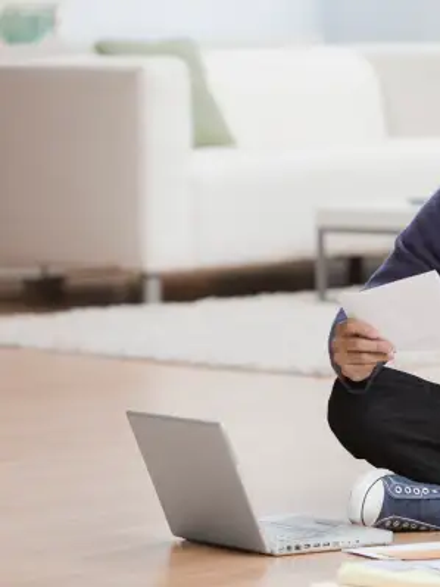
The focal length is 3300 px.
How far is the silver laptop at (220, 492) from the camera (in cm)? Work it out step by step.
Edge pixels: (126, 412), (391, 540)
Physical span ~ 39.2 cm
Span in the image = sqrt((391 - 126)**2 + (540 - 412)**2) = 294 px
Depth = focal length * physical span / span in the image = 3300 * 39.2 / 294 = 440.0 cm
